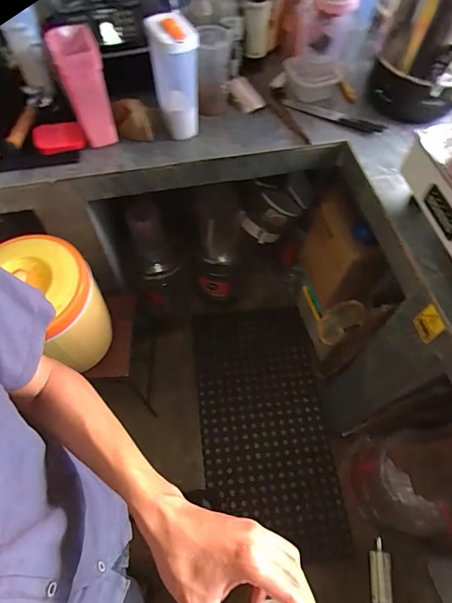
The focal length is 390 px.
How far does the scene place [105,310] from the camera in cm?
111.5

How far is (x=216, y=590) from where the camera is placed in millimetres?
334

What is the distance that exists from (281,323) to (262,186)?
568 mm

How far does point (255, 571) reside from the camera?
12.99 inches

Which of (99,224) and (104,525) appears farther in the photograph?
(99,224)

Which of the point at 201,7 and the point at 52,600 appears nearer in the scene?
the point at 52,600

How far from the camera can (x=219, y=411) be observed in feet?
5.082

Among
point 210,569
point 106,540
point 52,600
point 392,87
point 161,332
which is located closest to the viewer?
point 210,569

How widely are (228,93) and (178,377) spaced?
3.469 feet

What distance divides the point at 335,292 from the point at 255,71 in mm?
748

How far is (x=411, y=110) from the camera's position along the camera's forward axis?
3.438ft

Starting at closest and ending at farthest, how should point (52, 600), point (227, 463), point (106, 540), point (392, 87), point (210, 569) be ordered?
point (210, 569), point (52, 600), point (106, 540), point (392, 87), point (227, 463)

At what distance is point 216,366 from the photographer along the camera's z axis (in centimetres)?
163.8

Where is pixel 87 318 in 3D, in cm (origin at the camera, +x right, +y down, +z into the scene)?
(-36.5, 4.5, 102.7)

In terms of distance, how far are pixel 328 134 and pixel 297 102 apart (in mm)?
145

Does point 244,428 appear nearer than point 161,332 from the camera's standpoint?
Yes

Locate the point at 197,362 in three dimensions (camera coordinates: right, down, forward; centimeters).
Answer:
(-11.9, 25.9, 164.4)

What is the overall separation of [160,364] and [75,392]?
3.808 feet

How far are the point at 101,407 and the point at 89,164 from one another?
0.678 m

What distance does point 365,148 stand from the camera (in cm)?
103.3

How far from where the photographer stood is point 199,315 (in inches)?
66.54

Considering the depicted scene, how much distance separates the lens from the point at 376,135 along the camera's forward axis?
39.97 inches

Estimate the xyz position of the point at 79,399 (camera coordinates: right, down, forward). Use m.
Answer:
(-0.177, 0.119, 0.470)
